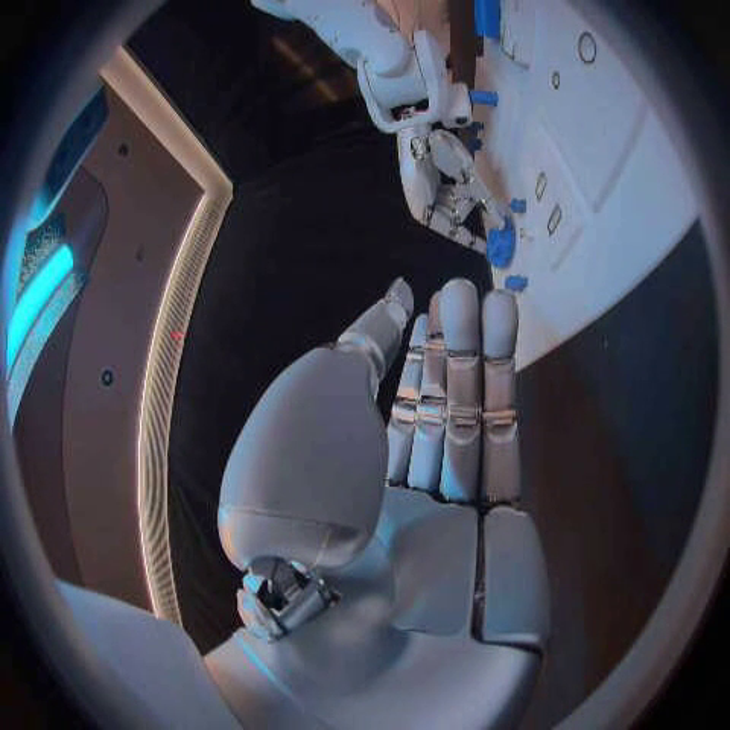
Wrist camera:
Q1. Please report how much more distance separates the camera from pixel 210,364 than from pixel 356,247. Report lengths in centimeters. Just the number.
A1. 20.6

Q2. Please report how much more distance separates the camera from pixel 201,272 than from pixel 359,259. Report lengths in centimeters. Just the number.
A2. 38.1

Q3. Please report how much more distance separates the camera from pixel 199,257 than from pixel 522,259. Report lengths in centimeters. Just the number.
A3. 84.6

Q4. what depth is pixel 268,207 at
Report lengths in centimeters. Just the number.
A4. 90.0

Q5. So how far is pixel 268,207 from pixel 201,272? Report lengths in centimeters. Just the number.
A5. 64.2

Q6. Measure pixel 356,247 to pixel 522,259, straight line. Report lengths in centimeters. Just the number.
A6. 59.6

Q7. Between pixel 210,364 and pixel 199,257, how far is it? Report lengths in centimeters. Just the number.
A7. 67.2

